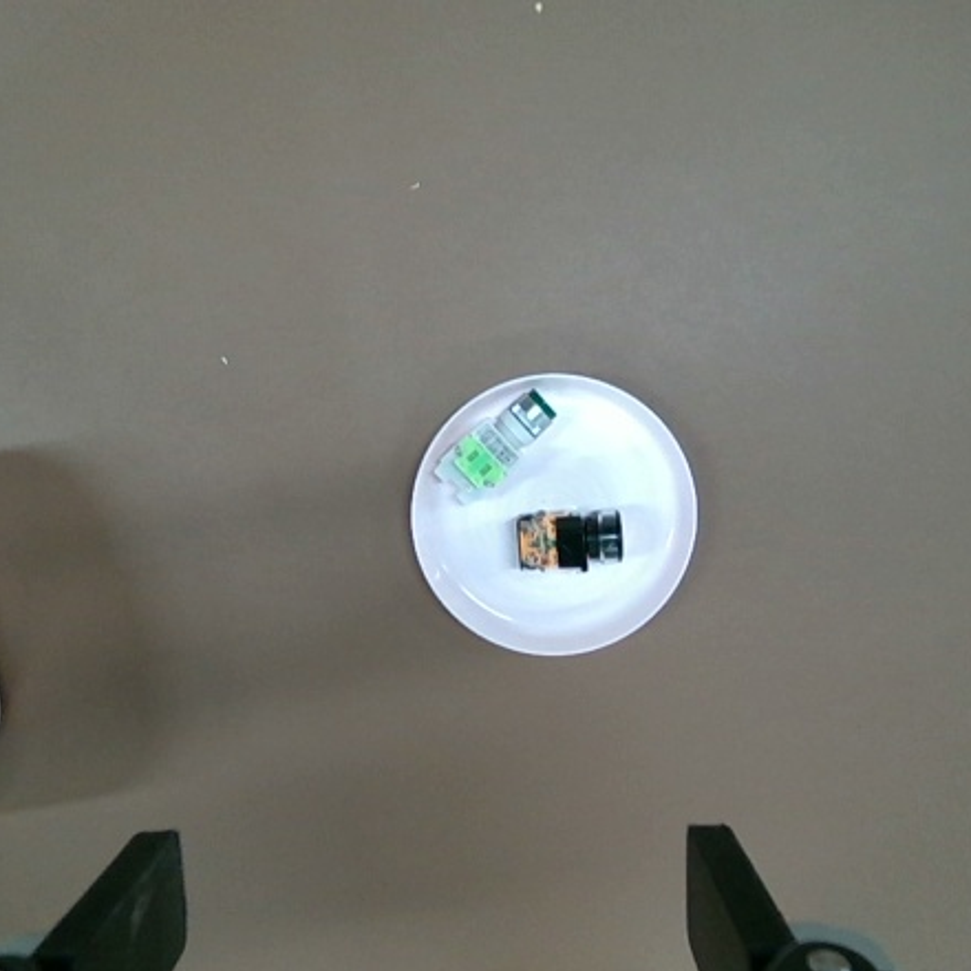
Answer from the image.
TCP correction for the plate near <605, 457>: 89 mm right / 63 mm up.
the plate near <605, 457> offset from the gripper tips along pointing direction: 400 mm.
